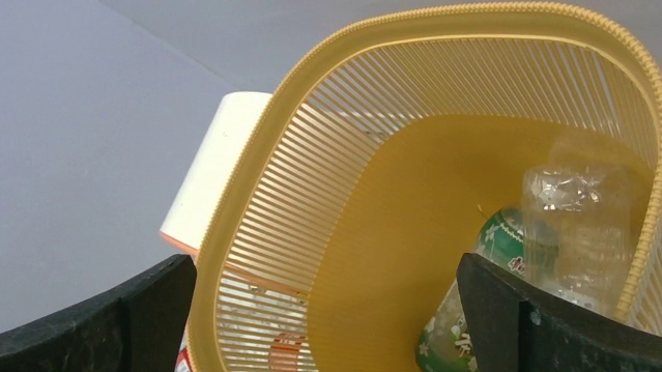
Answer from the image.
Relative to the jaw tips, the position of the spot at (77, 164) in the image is higher.
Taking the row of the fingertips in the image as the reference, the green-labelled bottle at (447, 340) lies below it.
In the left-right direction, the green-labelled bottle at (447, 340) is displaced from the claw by 100 mm right.
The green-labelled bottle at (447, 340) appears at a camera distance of 401 mm.
